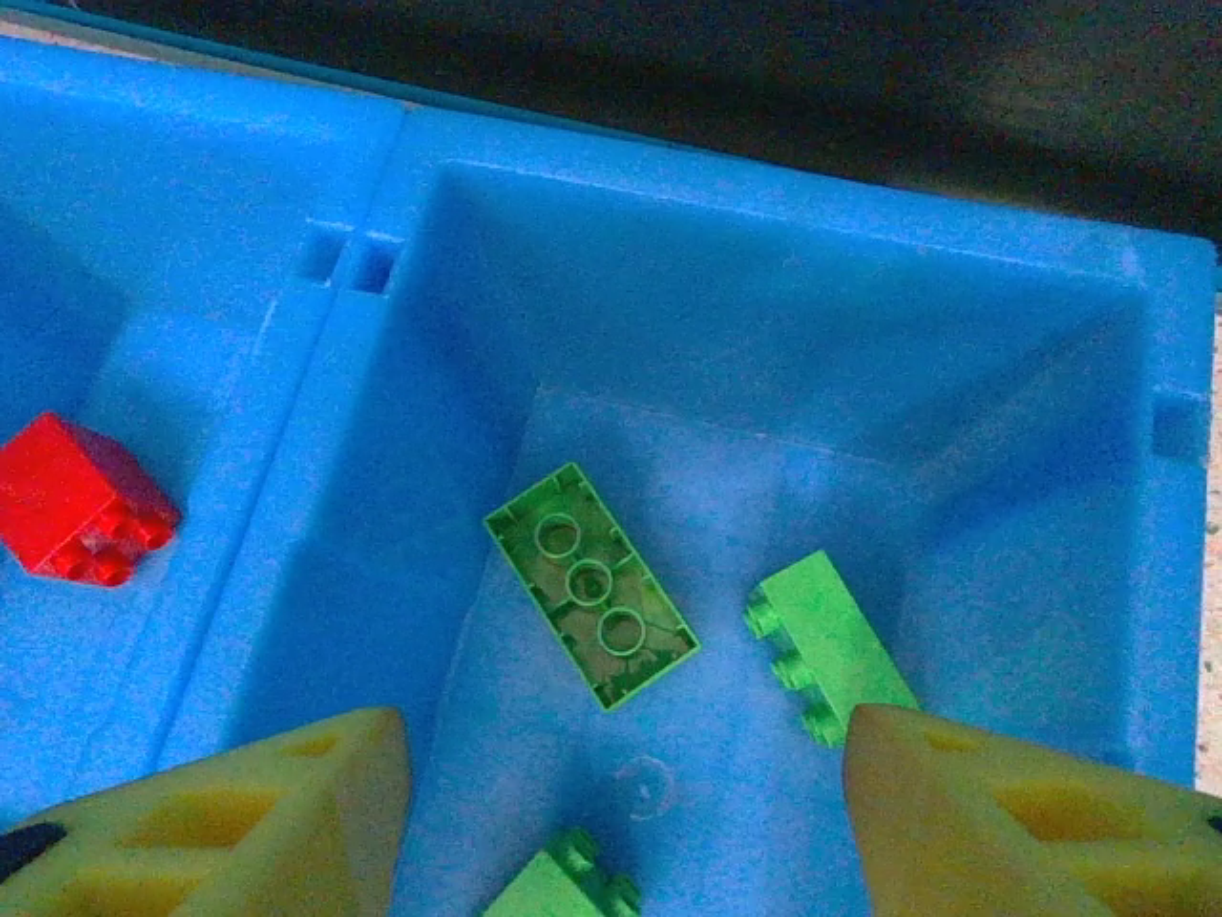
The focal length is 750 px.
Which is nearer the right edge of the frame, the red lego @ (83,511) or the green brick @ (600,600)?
The green brick.
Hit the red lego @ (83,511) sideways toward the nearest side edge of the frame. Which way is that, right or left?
Left.
